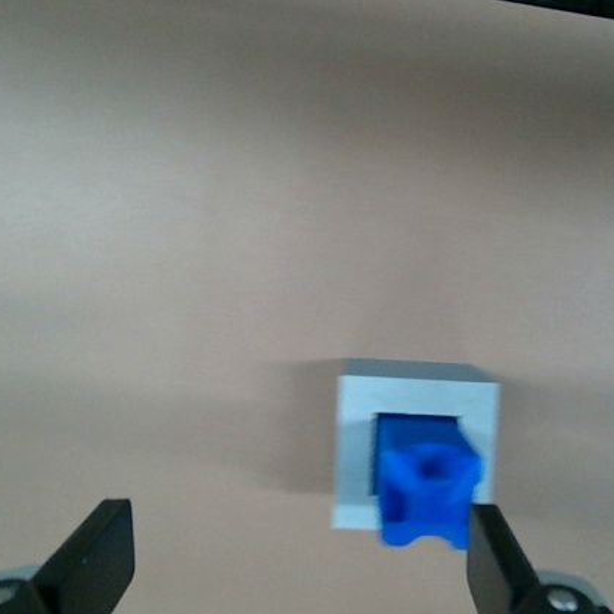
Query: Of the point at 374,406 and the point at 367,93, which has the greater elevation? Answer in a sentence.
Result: Of the point at 374,406 and the point at 367,93, the point at 374,406 is higher.
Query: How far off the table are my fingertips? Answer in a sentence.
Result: The fingertips are 24.8 cm off the table.
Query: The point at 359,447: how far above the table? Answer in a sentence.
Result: Measured up from the table, the point at 359,447 is at 8.2 cm.
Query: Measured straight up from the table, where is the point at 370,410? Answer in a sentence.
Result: Measured up from the table, the point at 370,410 is at 8.1 cm.
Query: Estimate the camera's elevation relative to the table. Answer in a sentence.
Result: The lens's height over the table is 40.0 cm.
